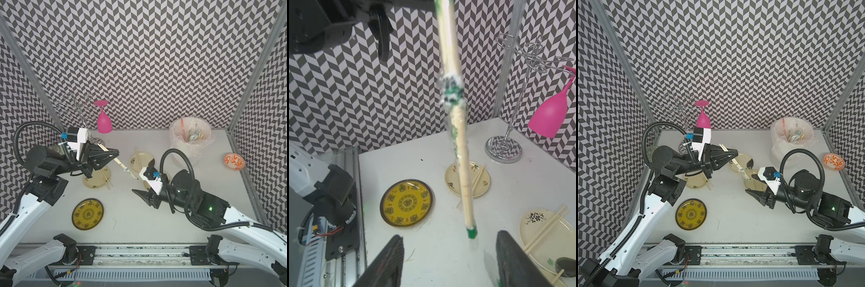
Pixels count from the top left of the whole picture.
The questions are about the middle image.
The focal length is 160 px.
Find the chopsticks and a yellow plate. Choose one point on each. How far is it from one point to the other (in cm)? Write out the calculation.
Chopsticks: at (478, 178), depth ~ 55.6 cm
Yellow plate: at (406, 202), depth ~ 48.9 cm
Gap across the image ~ 24.3 cm
Depth gap = 55.6 - 48.9 = 6.7 cm
Straight-line distance = sqrt(gap across the image**2 + depth gap**2) = sqrt(24.3**2 + 6.7**2) = 25.2 cm
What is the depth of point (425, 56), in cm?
60.2
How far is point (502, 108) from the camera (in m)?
0.84
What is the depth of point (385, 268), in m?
0.07
